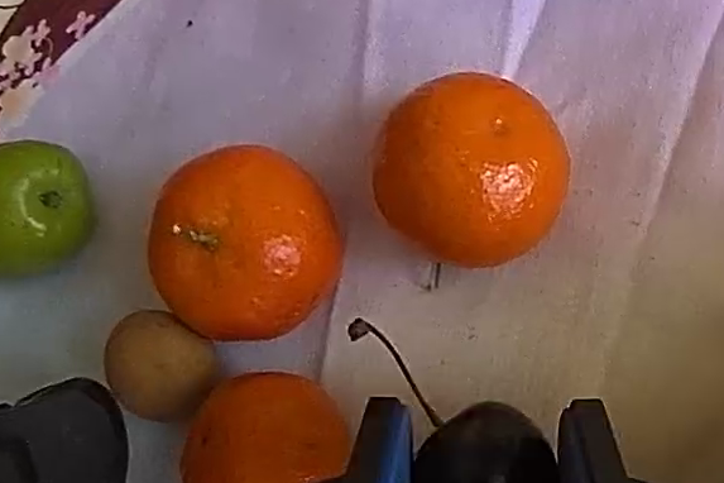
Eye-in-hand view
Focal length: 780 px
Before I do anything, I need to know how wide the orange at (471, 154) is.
3.6cm

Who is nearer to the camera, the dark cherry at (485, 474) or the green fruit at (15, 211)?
The dark cherry

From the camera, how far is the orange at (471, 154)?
13.6cm

